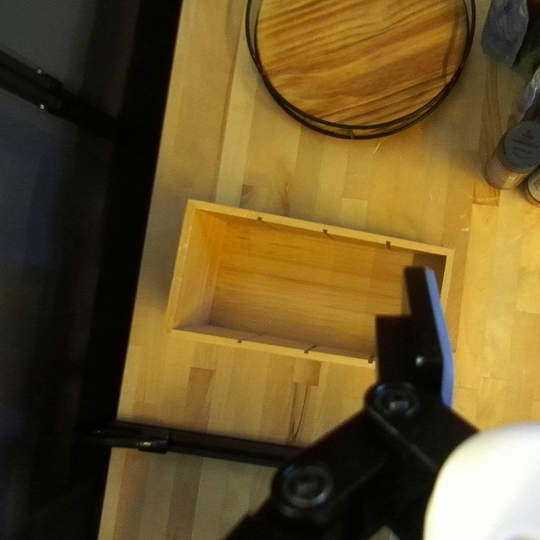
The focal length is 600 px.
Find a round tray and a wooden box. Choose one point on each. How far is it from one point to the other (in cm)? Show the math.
Round tray: at (359, 16), depth ≈ 64.2 cm
Wooden box: at (287, 281), depth ≈ 63.9 cm
Difference across the image ≈ 29.7 cm
Depth difference = 64.2 − 63.9 = 0.3 cm
Distance = √(difference across the image² + depth difference²) = √(29.7² + 0.3²) = 29.7 cm
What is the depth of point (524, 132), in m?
0.53
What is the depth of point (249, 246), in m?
0.64
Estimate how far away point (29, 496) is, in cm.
72.7
